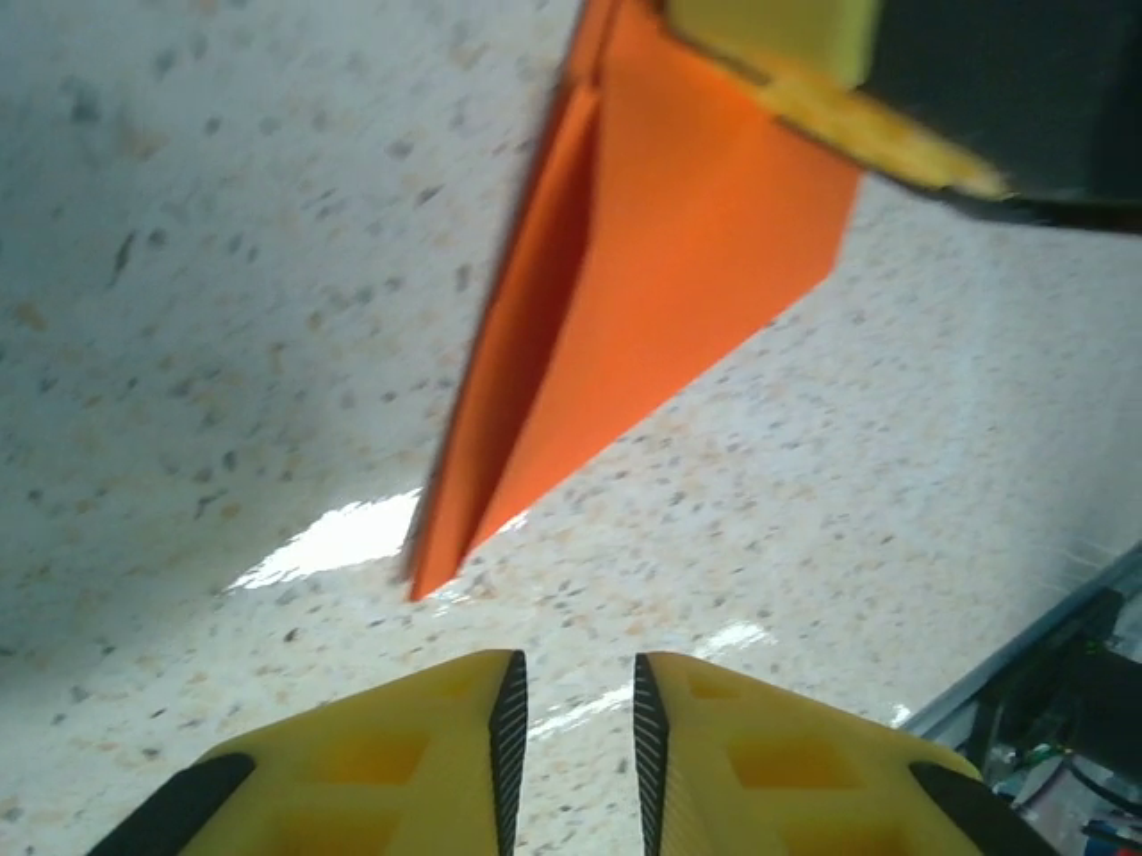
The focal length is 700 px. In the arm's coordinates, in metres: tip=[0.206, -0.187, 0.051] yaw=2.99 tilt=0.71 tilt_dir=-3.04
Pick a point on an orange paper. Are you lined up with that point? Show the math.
Orange paper: at (680, 218)
Going straight down, the gripper lands at: (431, 563)
Error right in the picture ≈ 0.059 m
Error up in the picture ≈ 0.059 m
Picture right, in the arm's axes = (cos(yaw), sin(yaw)) = (cos(2.99), sin(2.99)) = (-0.989, 0.151)
Picture up, in the arm's axes = (-sin(yaw), cos(yaw)) = (-0.151, -0.989)
Move = error right × picture right + error up × picture up = 0.059 × (-0.989, 0.151) + 0.059 × (-0.151, -0.989) = (-0.067, -0.049) m
Goal = tip + move = (0.206, -0.187) + (-0.067, -0.049) = (0.139, -0.236) m
Distance to move = √((-0.067)² + (-0.049)²) = 0.083 m
Lined up (within 0.02 m)? 0.083 ≥ 0.02, so no
